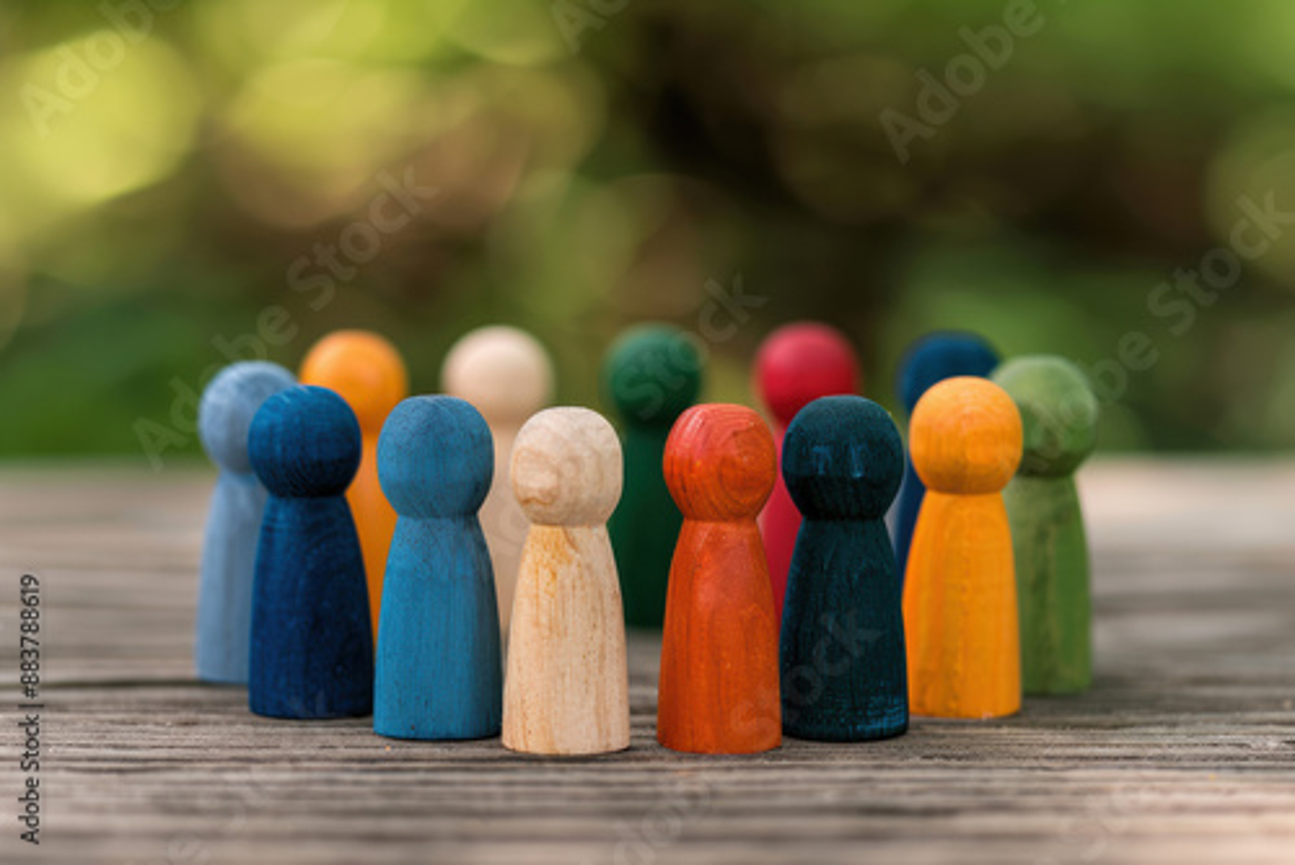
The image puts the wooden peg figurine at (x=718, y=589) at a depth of 0.368 m.
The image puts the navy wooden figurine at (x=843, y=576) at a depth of 0.376 m.
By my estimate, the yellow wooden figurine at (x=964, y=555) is 0.397 m from the camera.
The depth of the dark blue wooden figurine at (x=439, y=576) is 0.376 m.
